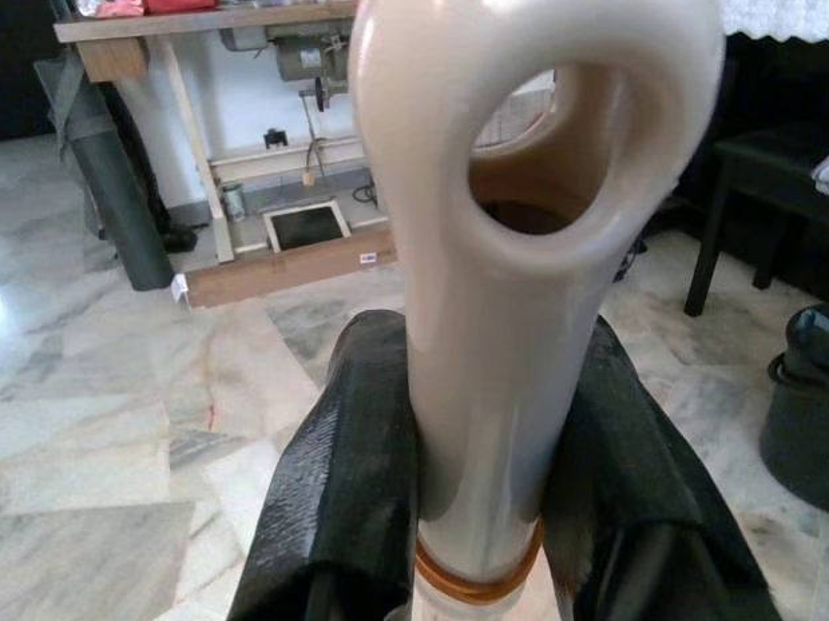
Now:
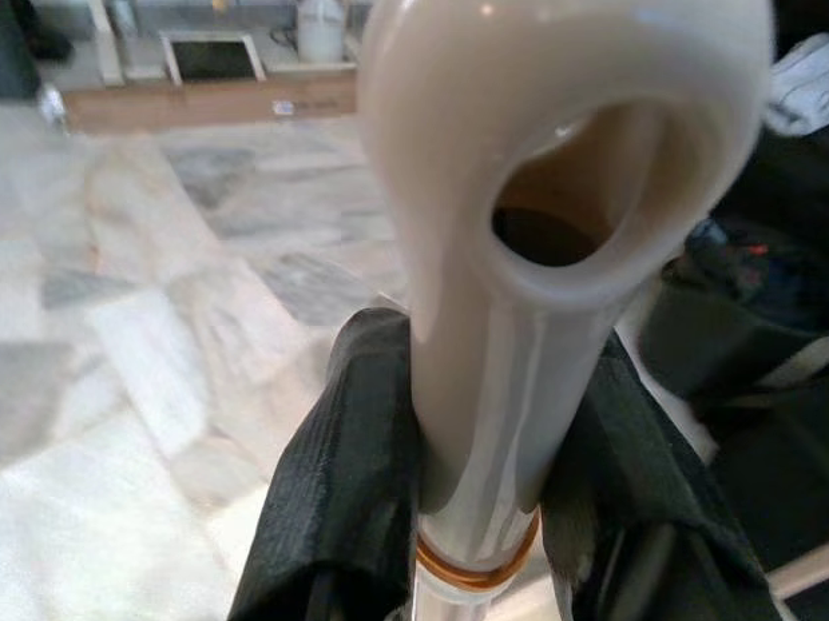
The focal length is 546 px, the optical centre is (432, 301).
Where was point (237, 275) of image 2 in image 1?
hidden
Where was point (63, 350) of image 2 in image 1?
[186, 508]
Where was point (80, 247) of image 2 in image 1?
[200, 408]
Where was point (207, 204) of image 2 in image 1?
[306, 355]
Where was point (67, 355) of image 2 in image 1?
[189, 513]
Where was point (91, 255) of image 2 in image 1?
[209, 414]
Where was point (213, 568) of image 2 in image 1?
out of view
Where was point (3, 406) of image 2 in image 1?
[134, 568]
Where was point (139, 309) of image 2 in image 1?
[250, 461]
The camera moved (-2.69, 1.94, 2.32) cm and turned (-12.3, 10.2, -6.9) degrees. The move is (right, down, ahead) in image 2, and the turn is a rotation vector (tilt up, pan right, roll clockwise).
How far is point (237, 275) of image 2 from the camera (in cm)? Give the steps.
In image 1: hidden, so can't triangulate
Depth ≈ 107.0 cm
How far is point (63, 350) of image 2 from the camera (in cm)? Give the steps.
In image 1: (186, 508)
Lens distortion: small
Without the rotation = (186, 508) rotated by (12.3, -10.2, 6.9) degrees = (57, 359)
Disparity in y = 359 − 350 = 9 px, too small to triangulate
Depth ≈ 89.9 cm
